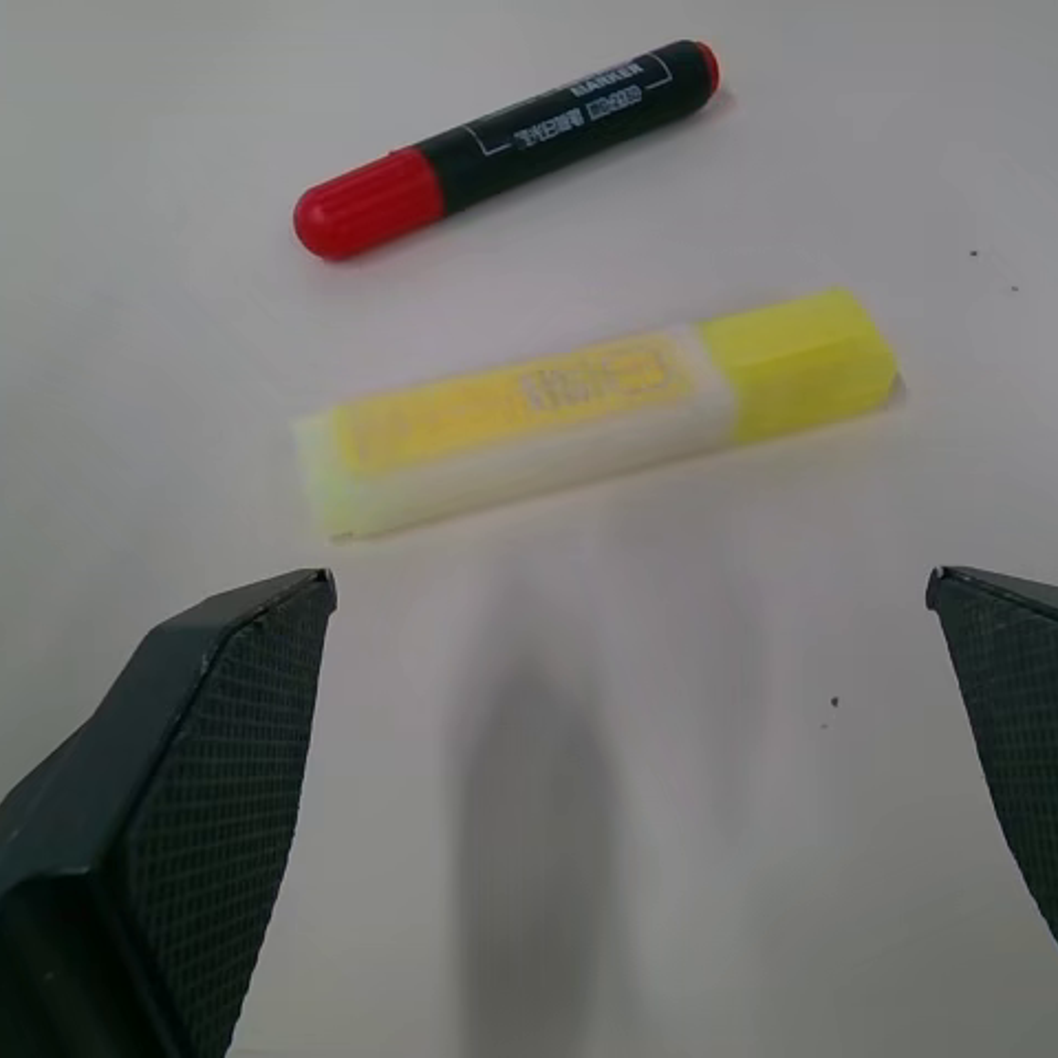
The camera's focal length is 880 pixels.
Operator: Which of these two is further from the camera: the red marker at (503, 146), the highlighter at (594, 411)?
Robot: red marker
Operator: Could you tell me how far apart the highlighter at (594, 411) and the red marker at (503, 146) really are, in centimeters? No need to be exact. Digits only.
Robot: 8
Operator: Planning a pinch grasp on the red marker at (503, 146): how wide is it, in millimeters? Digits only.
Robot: 16
